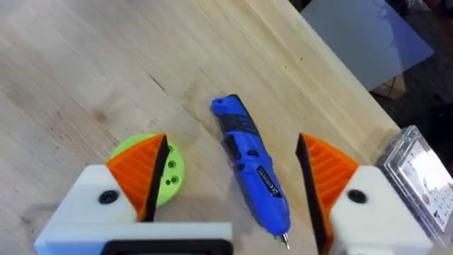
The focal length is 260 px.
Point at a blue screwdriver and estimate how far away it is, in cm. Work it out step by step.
Position in the image: (252, 173)
Opposite edges: (225, 96), (281, 236)
Size in the image = sqrt((281 - 225)^2 + (236 - 96)^2) = 151 px
True size: about 20.1 cm
Distance = focal length * true size / size in the image = 260 * 20.1 / 151 = 34.6 cm
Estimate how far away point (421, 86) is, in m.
2.195
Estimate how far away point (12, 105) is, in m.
0.286
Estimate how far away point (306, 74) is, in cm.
48.1
